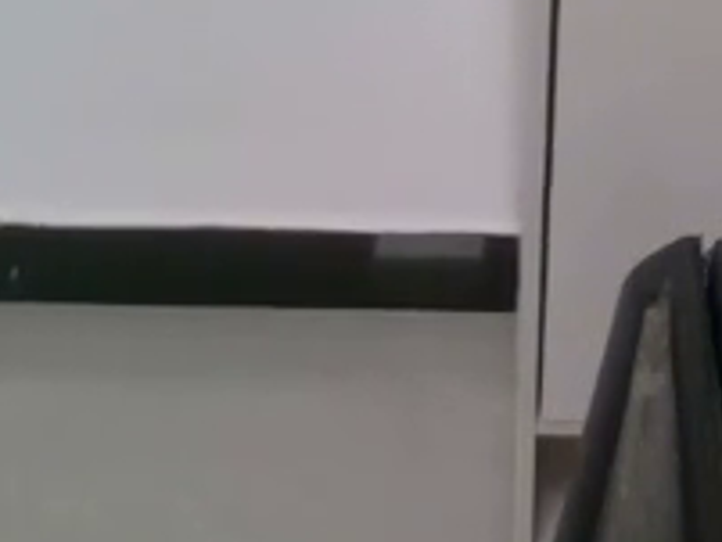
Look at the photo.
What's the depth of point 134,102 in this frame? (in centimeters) 93.0 cm
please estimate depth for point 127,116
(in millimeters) 939 mm
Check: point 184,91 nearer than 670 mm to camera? Nope
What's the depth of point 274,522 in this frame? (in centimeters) 85.3 cm
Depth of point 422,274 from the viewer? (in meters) 0.983 m
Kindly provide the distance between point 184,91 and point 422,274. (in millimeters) 232 mm
